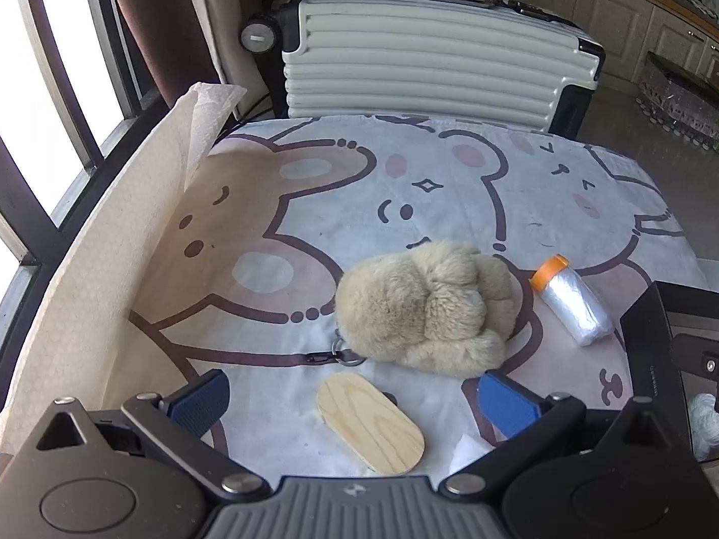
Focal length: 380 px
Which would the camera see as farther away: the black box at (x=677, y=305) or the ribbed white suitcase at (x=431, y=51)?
ribbed white suitcase
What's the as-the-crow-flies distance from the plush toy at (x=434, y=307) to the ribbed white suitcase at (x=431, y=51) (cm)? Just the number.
38.3
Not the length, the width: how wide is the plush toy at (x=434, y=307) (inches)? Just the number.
3.9
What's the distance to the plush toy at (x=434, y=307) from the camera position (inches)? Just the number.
10.6
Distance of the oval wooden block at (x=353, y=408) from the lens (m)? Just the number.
0.267
